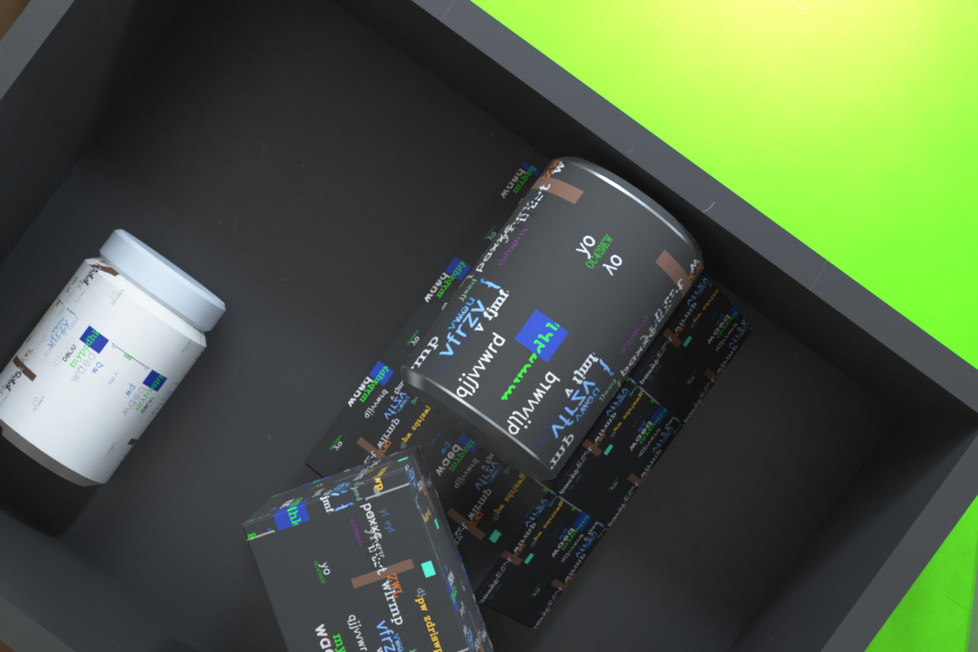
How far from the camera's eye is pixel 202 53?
0.95 m

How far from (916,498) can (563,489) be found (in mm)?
142

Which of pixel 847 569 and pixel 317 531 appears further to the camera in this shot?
pixel 847 569

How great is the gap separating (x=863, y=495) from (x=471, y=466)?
176mm

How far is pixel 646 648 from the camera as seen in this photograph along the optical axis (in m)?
0.94

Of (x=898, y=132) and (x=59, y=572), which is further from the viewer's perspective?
(x=898, y=132)

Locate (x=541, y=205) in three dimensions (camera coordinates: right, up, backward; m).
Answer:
(0.020, 0.046, -0.789)

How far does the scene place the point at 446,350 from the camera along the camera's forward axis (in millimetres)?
777

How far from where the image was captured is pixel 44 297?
94.2 centimetres

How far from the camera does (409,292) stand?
94.2cm

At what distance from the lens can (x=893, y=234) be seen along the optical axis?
37.29 inches

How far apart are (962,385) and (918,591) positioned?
0.643ft

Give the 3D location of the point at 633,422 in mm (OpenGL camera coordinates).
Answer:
(60, -40, -854)

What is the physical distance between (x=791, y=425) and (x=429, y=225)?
0.19 meters

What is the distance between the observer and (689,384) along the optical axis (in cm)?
87.3

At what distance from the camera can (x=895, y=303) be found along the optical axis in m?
0.95

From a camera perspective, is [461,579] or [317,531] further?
[461,579]
